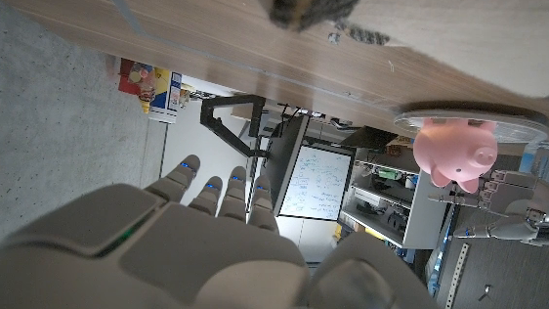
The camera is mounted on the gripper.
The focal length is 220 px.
Quick one: depth of the scarf seen at column 315, row 2?
Answer: 2.8 inches
As seen in the photo, which lies farther from the camera: the spot at pixel column 443, row 206 or the spot at pixel column 515, row 234?
Answer: the spot at pixel column 443, row 206
Going by depth from the camera, is the spot at pixel column 453, row 290 the nearer one relative to the spot at pixel column 124, row 43? Reply YES or NO.
Answer: NO
